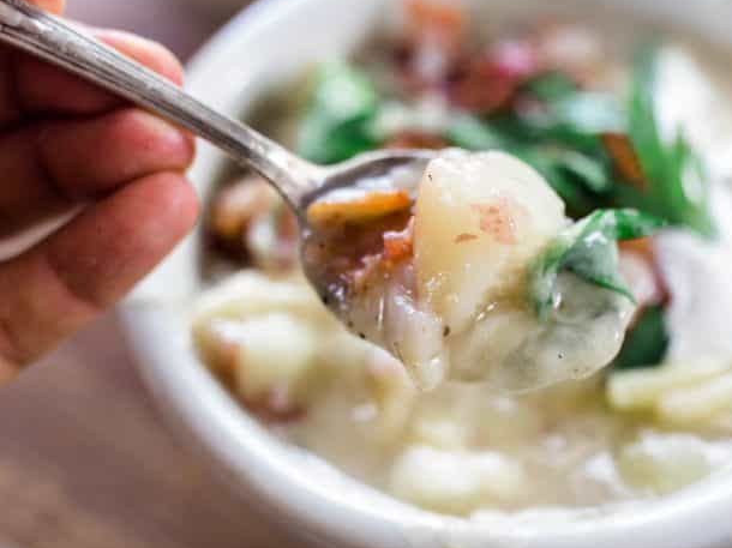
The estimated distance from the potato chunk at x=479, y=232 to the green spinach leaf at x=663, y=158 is 6cm.
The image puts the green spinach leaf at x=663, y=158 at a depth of 37cm.
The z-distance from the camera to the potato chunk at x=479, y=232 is 32cm.
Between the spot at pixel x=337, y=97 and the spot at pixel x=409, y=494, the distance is 8cm.
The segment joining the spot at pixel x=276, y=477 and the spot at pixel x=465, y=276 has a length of 5cm.
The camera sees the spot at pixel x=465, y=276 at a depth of 32cm.
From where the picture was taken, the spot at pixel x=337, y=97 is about 40cm away.
